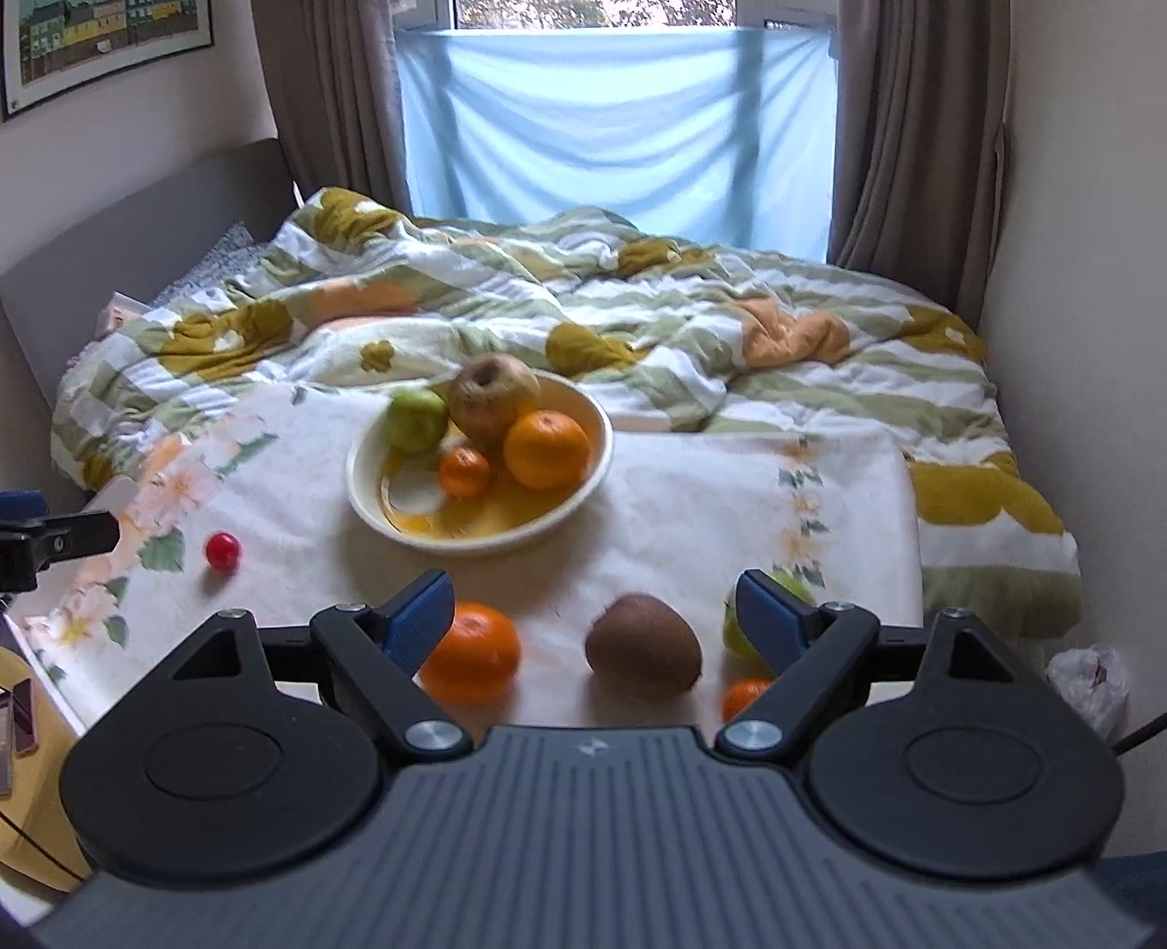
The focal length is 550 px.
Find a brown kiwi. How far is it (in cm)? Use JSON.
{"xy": [638, 647], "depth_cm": 26.0}
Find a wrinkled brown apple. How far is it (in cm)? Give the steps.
Position in the image: (496, 390)
Edges: (457, 426), (524, 365)
Size in the image = sqrt((524 - 457)^2 + (426 - 365)^2) = 91 px
Actual size: about 6.7 cm
Depth = focal length * actual size / size in the image = 550 * 6.7 / 91 = 40.5 cm
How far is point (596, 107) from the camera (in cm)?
131.9
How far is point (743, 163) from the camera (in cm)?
131.3
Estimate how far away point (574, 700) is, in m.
0.272
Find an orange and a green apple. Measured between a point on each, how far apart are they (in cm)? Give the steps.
Orange: at (545, 446), depth: about 36.0 cm
Green apple: at (419, 417), depth: about 39.5 cm
Difference in the image plane: about 10.1 cm
Depth difference = 39.5 - 36.0 = 3.5 cm
Distance = sqrt(difference in the image plane^2 + depth difference^2) = sqrt(10.1^2 + 3.5^2) = 10.7 cm
